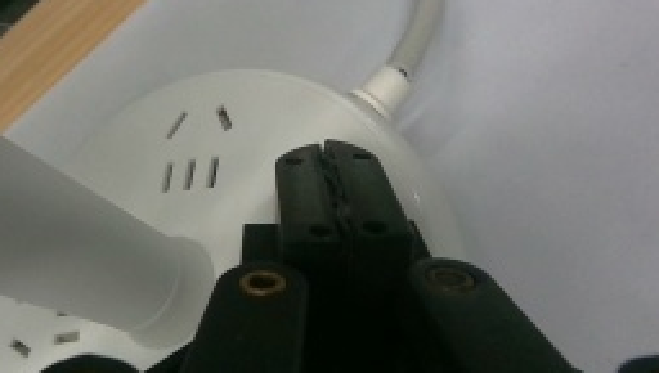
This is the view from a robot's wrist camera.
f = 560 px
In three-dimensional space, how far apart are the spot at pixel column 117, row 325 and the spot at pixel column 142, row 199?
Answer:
approx. 3.5 centimeters
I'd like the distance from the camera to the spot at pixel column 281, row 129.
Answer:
approx. 12.4 centimeters
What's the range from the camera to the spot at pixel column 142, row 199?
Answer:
approx. 13.0 centimeters
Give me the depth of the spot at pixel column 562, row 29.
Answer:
approx. 14.4 centimeters
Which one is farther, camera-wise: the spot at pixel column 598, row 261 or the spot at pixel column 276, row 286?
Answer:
the spot at pixel column 598, row 261
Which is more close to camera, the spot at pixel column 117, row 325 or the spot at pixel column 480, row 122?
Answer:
the spot at pixel column 117, row 325
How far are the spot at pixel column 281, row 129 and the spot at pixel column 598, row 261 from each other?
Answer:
approx. 7.1 centimeters
